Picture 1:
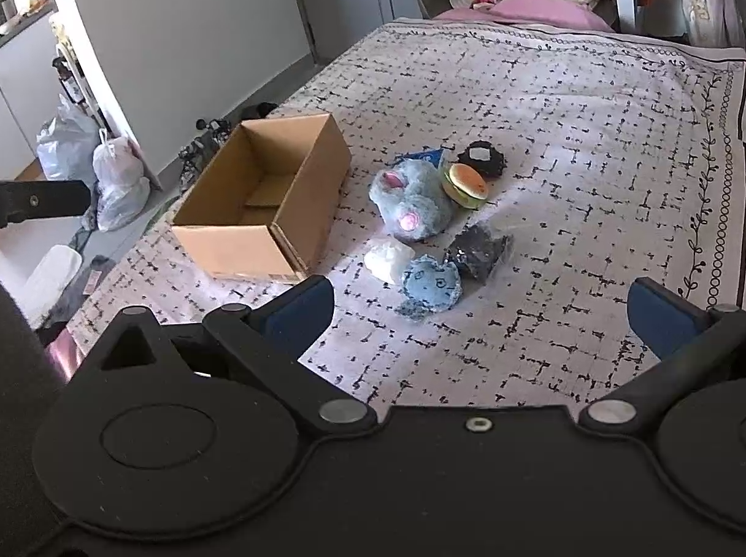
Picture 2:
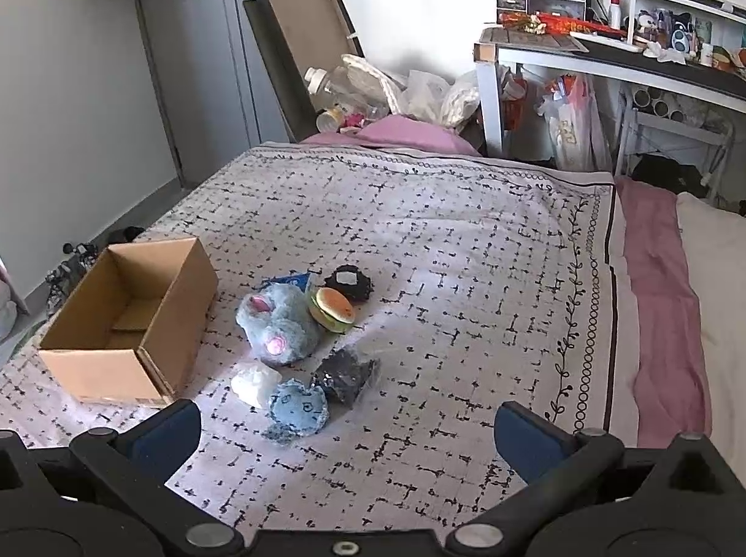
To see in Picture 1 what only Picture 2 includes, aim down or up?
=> up
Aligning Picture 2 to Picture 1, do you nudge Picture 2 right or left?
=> right
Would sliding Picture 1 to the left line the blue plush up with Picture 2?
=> yes
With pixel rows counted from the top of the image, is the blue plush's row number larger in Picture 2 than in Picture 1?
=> yes
